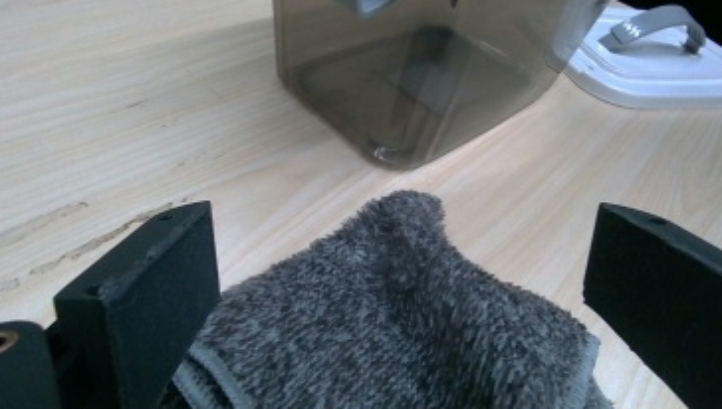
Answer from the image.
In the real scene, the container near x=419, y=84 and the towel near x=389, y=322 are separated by 116 mm, point to point.
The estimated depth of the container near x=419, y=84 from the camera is 210 mm.
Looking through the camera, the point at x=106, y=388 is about 63 mm away.
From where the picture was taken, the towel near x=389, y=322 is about 159 mm away.
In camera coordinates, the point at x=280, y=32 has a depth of 258 mm.
